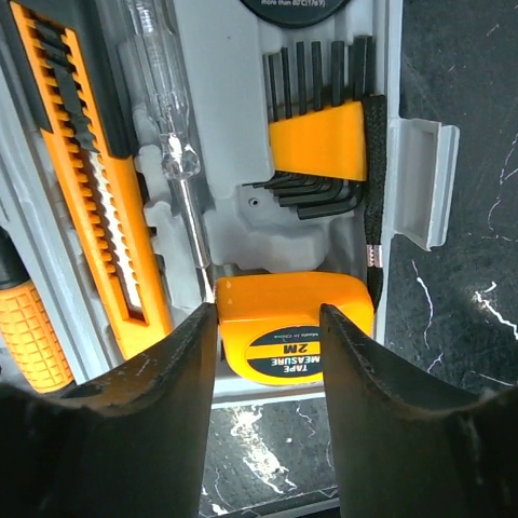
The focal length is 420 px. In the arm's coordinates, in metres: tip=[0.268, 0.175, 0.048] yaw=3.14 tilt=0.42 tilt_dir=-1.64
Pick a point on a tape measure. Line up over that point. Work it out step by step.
Tape measure: pixel (267, 312)
Going straight down, the gripper lands at: (269, 310)
Gap right in the picture ~ -0.001 m
Gap up in the picture ~ 0.000 m
Picture right, in the arm's axes = (cos(yaw), sin(yaw)) = (cos(3.14), sin(3.14)) = (-1.000, 0.002)
Picture up, in the arm's axes = (-sin(yaw), cos(yaw)) = (-0.002, -1.000)
Move = gap right * picture right + gap up * picture up = -0.001 * (-1.000, 0.002) + 0.000 * (-0.002, -1.000) = (0.001, 0.000) m
New position = tip + move = (0.268, 0.175) + (0.001, 0.000) = (0.269, 0.175) m
Distance to move = sqrt(0.001**2 + 0.000**2) = 0.001 m
Lined up to begin with (within 0.02 m)? 0.001 < 0.02, so yes
